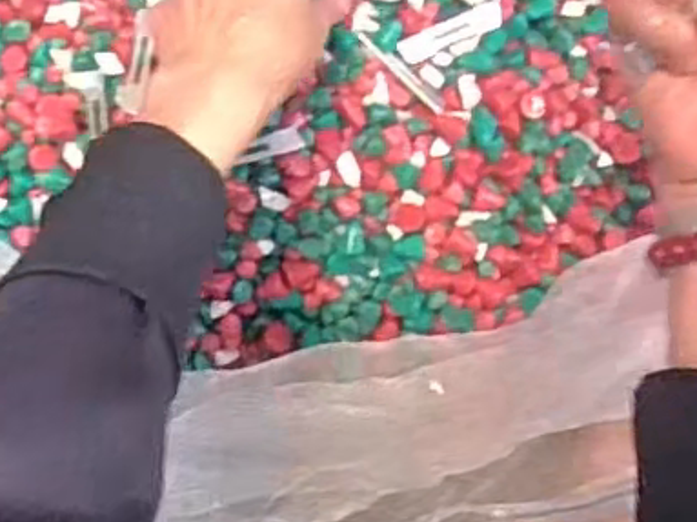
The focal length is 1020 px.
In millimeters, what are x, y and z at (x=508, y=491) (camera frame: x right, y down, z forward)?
(78, 111, 512)

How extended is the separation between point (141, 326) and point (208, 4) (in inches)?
6.23

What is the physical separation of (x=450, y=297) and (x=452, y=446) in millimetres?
105

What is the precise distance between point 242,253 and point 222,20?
133mm

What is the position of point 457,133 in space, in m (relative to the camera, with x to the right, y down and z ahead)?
(0.053, -0.063, 0.495)

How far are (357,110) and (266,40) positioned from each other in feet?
0.343

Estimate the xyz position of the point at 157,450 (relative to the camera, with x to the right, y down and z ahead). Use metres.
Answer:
(-0.058, 0.057, 0.316)

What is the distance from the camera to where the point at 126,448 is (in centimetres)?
30.4

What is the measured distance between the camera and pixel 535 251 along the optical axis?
1.712ft

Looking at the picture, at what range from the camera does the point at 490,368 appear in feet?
1.373

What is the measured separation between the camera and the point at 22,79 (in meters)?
0.512

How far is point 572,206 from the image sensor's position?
1.694 feet

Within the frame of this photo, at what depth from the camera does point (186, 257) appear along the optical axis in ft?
1.113

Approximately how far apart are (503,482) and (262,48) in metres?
0.250

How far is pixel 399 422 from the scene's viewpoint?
16.73 inches

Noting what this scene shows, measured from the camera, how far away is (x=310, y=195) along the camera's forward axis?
19.18 inches

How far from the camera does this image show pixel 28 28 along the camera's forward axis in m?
0.512
